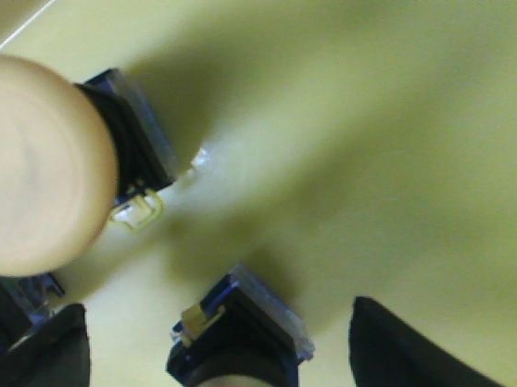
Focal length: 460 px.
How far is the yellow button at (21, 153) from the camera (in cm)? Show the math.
Physical span ≈ 3.7 cm
Opposite edges: (21, 59), (21, 275)
Apparent span = 275 - 59 = 216 px
Depth = focal length * physical span / apparent span = 460 * 3.7 / 216 = 7.9 cm
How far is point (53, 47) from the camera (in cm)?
14.6
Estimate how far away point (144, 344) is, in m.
0.165
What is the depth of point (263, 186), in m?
0.151
